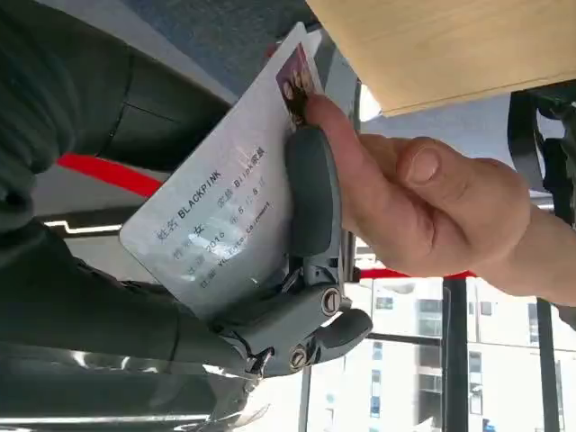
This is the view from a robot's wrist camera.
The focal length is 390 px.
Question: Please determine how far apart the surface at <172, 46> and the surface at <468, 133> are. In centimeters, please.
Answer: Around 152.0 centimeters, point to point.

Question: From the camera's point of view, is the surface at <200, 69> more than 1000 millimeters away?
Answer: Yep.

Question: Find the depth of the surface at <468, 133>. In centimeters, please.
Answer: Depth: 203.1 centimeters.

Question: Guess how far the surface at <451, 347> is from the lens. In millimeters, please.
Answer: About 2864 millimeters.

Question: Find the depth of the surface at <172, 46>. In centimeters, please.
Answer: 167.1 centimeters, roughly.

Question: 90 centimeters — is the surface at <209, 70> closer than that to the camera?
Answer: Nope.

